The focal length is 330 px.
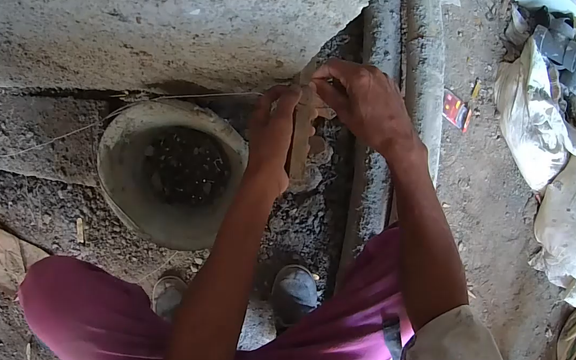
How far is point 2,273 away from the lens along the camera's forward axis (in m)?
0.610

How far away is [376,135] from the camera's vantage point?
0.336 m

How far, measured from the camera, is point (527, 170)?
836 millimetres

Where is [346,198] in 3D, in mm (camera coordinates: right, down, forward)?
(130, 41, 728)

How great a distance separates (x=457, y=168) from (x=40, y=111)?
3.486 feet

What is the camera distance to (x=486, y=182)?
2.862 feet

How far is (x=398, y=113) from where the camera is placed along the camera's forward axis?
0.335 m

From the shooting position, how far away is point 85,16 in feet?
0.733

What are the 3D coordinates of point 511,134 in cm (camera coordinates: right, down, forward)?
(66.7, -11.8, 80.9)

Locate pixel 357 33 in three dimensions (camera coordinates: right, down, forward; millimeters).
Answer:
(170, -341, 715)

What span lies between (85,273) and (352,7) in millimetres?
360

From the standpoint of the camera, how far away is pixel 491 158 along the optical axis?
872 millimetres

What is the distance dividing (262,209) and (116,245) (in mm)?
471

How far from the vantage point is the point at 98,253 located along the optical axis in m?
0.655

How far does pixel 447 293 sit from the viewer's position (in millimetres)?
329
